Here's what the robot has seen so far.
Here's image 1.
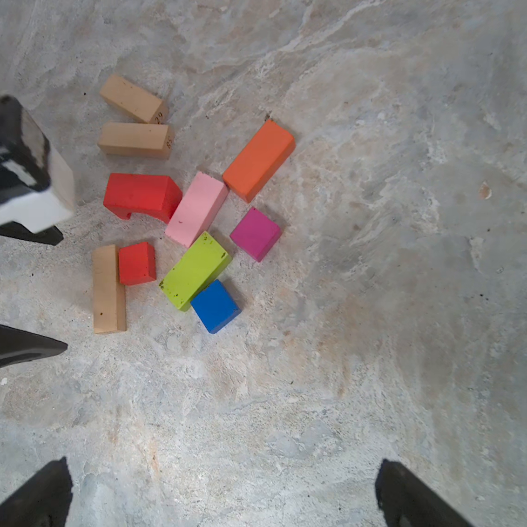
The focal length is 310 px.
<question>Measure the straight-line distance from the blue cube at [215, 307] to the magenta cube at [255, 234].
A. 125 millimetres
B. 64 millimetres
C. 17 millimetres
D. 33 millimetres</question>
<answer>B</answer>
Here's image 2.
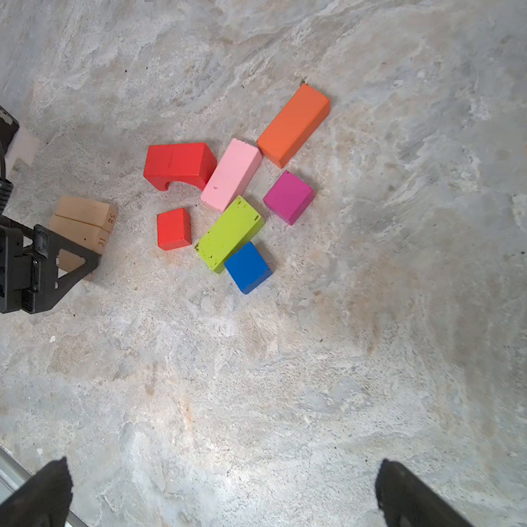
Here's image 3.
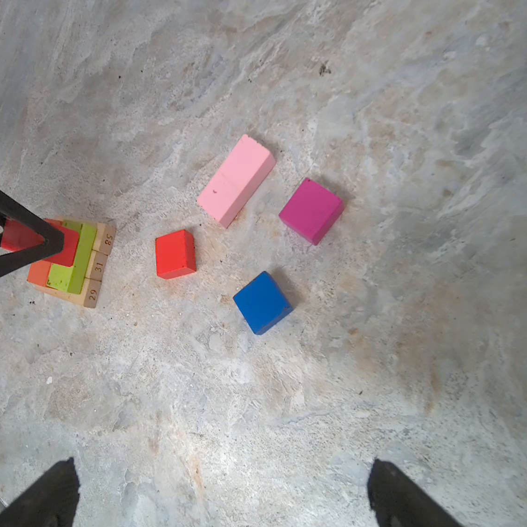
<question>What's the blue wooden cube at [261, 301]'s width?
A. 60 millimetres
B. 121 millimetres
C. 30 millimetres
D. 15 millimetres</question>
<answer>C</answer>
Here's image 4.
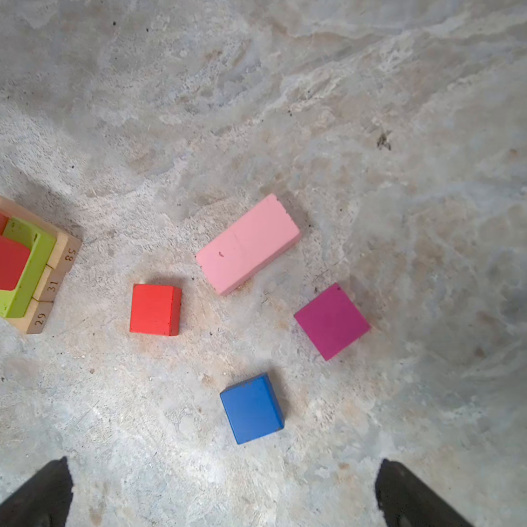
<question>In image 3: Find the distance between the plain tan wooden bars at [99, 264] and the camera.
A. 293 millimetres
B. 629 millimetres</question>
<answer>A</answer>
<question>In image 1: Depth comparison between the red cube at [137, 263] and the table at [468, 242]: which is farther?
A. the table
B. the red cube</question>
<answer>B</answer>
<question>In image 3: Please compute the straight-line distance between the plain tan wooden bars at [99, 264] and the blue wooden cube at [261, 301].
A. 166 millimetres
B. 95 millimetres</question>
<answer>A</answer>
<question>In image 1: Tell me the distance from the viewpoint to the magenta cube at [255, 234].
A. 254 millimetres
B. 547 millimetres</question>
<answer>A</answer>
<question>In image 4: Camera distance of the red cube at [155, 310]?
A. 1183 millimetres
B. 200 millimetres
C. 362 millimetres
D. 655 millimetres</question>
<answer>B</answer>
